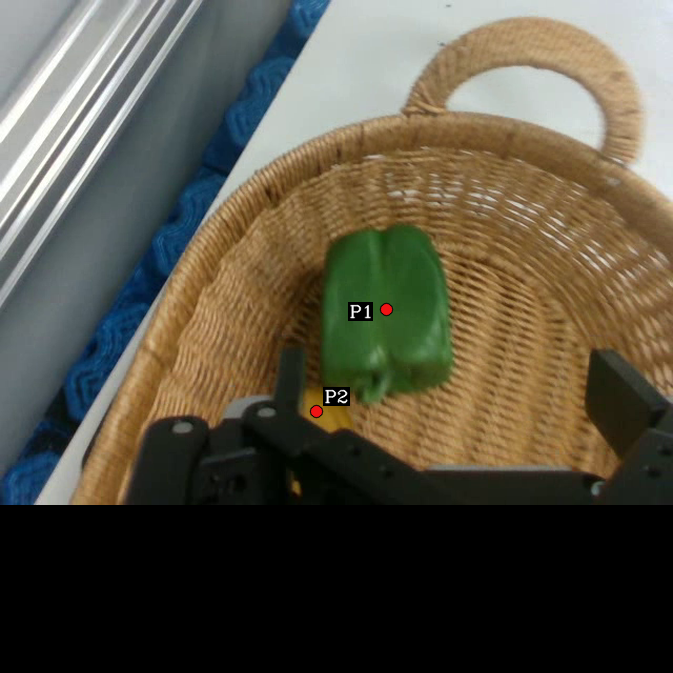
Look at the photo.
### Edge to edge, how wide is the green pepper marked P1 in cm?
6 centimeters

